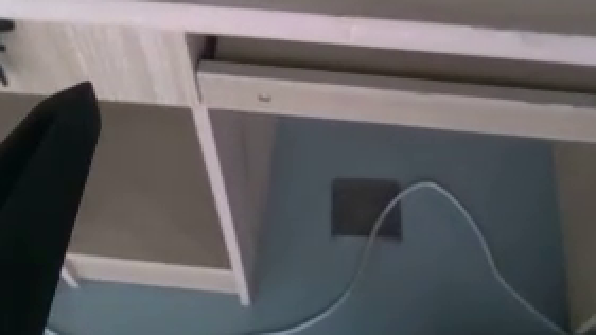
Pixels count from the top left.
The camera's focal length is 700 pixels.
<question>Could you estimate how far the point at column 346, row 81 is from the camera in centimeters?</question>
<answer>About 55.1 cm.</answer>
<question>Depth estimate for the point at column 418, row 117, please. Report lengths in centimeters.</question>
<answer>About 57.9 cm.</answer>
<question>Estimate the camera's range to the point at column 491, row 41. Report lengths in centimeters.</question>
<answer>About 46.0 cm.</answer>
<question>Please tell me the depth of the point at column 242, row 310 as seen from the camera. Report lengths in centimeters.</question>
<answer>About 107.0 cm.</answer>
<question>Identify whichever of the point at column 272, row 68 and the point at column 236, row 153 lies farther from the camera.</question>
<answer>The point at column 236, row 153.</answer>
